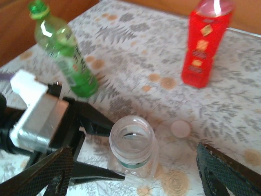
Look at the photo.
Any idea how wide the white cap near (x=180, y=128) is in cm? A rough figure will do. Just about 4cm.
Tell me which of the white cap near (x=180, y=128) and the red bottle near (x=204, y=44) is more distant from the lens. the white cap
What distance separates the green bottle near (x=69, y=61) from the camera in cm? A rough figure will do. 31cm or so.
